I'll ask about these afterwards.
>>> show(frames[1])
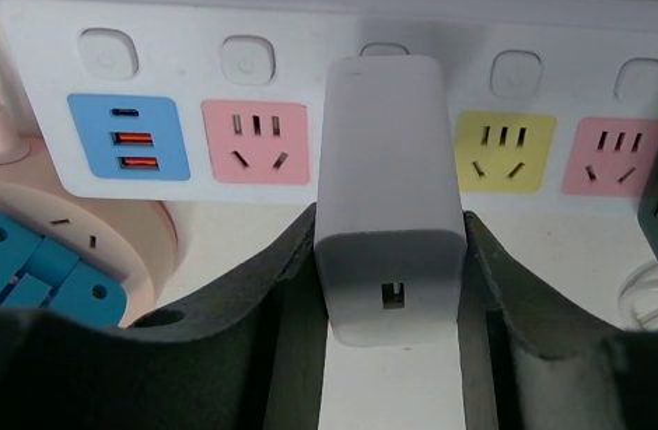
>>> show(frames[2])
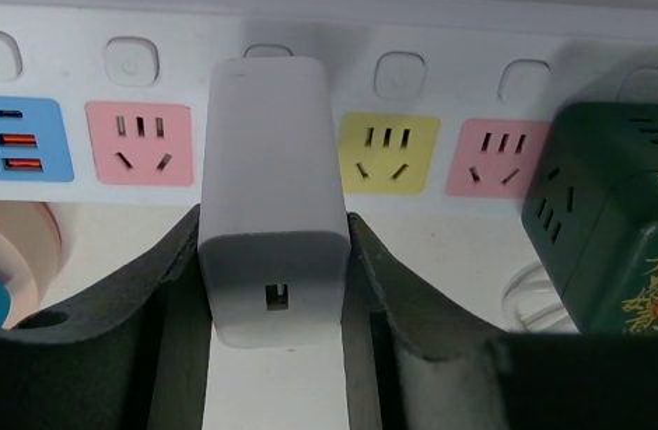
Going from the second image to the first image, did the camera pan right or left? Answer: Left.
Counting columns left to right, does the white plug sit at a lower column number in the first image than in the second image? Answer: No.
